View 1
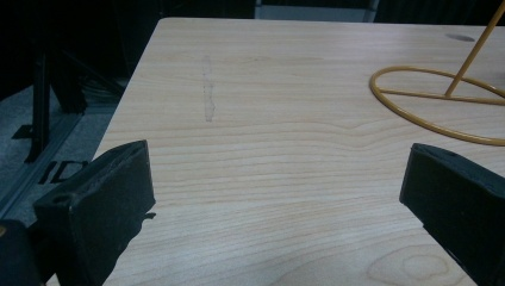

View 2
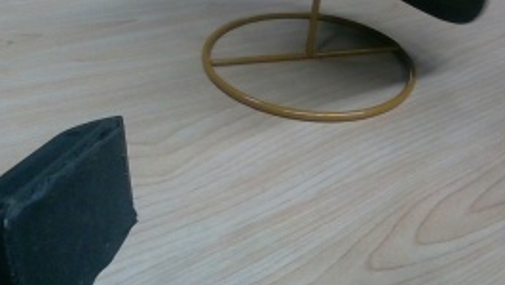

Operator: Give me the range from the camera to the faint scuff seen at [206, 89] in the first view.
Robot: 26.8 cm.
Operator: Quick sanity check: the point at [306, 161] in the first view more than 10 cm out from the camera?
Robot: Yes.
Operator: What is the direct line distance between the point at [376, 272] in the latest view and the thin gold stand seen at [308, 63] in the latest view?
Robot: 17.5 cm.
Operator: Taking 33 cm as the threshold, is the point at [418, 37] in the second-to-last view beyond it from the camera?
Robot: Yes.
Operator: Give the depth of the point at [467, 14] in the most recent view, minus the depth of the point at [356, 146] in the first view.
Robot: 3.9 cm.
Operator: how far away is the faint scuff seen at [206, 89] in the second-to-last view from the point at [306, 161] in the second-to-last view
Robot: 13.5 cm.
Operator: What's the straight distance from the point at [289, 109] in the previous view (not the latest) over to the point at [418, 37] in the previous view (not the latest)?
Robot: 38.6 cm.
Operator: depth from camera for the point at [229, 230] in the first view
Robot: 14.3 cm.
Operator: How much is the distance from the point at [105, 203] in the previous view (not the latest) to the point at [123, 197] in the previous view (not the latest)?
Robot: 0.7 cm.
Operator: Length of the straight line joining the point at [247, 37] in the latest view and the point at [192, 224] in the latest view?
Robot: 19.1 cm.
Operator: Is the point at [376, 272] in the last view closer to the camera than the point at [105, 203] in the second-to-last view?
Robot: No.
